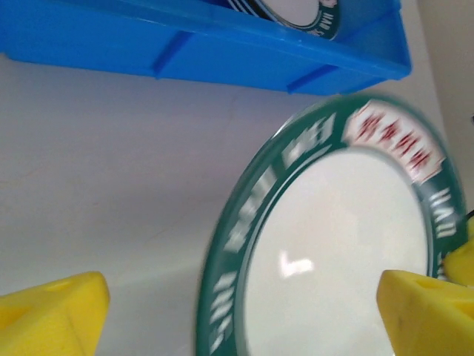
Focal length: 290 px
Which of the two, the white plate near x=349, y=196 or the bright blue plastic bin near x=191, y=40, is closer to the fingers of the gripper?
Options: the bright blue plastic bin | the white plate
the white plate
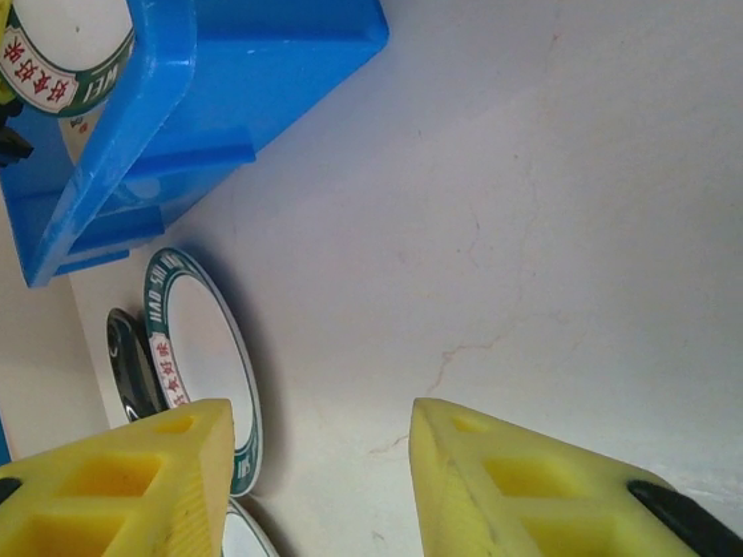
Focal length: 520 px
Which of the two, the blue plastic bin near x=257, y=12 or the green-rimmed white plate near x=61, y=59, is closer to the fingers of the gripper?
Options: the blue plastic bin | the green-rimmed white plate
the blue plastic bin
